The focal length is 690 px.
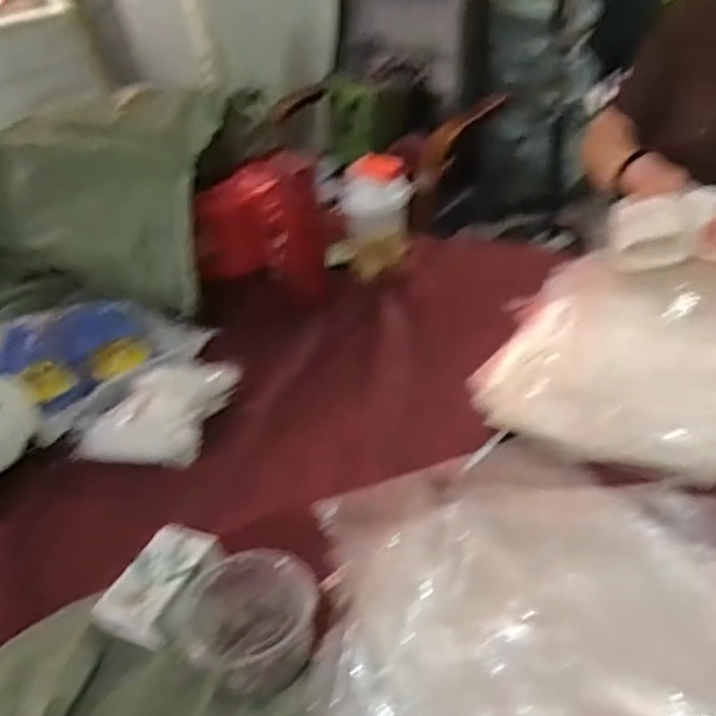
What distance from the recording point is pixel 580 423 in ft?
2.500

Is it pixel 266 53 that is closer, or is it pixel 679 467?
pixel 679 467

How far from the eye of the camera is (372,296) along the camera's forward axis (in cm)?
106.3

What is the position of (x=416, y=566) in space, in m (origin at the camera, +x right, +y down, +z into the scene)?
(0.057, 0.202, 0.645)

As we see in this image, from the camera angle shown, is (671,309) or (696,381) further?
(671,309)

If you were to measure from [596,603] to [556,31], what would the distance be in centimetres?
180.4

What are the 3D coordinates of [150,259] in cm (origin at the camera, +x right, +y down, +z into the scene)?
(-29.9, -13.4, 109.3)

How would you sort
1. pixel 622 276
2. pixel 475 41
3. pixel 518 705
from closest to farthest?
pixel 518 705, pixel 622 276, pixel 475 41

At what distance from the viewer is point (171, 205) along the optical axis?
3.554 feet

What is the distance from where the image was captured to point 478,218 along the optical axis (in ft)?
7.371

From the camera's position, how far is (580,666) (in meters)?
0.529

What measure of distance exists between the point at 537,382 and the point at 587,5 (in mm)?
1790

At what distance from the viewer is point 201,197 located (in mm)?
1114

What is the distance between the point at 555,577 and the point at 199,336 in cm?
62.5

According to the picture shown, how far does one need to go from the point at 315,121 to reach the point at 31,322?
1.221m

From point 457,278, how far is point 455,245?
0.344 ft

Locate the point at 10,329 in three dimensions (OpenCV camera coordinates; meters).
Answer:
(-0.422, -0.027, 0.919)

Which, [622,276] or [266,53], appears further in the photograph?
[266,53]

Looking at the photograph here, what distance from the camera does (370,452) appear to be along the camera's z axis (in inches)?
33.07

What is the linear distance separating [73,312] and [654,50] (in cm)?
97.9

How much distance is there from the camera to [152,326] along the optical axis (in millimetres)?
1006

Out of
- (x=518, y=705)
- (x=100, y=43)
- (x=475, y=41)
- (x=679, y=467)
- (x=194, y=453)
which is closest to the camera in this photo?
(x=518, y=705)

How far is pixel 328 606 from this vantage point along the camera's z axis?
0.627 meters
